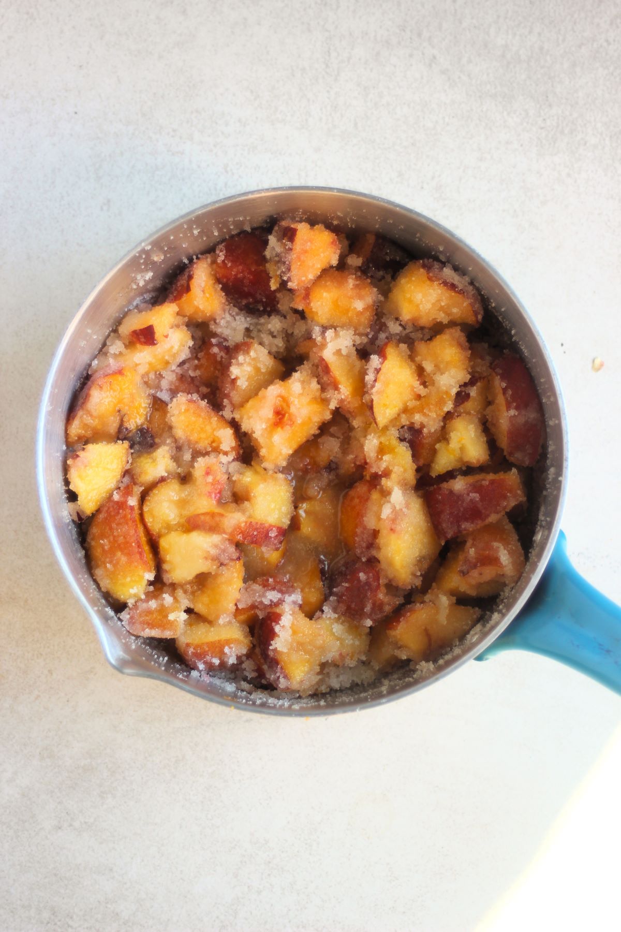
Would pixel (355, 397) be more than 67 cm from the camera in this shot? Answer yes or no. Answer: No
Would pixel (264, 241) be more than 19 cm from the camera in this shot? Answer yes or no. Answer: Yes
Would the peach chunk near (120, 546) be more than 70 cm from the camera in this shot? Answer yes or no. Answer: No
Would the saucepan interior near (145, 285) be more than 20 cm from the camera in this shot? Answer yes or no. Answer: Yes
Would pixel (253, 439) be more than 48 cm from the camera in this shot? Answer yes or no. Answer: No
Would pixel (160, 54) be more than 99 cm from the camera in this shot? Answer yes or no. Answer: No
